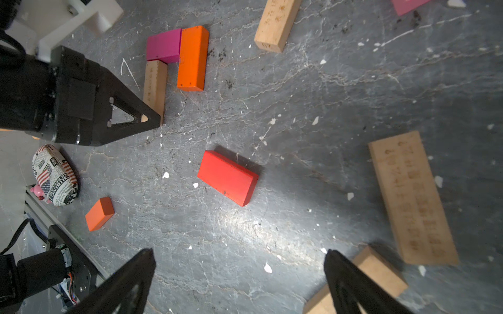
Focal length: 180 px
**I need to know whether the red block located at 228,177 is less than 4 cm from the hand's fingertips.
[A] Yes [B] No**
B

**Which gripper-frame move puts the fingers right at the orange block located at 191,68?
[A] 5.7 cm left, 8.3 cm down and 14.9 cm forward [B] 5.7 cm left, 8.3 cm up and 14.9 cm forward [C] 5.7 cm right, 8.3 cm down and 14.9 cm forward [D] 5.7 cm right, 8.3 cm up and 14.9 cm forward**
B

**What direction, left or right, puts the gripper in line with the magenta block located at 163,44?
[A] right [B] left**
B

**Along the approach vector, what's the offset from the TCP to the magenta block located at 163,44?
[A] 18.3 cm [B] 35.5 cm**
A

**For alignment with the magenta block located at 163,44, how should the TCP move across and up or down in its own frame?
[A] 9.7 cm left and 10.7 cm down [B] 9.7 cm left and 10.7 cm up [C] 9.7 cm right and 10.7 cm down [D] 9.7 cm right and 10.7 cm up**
B

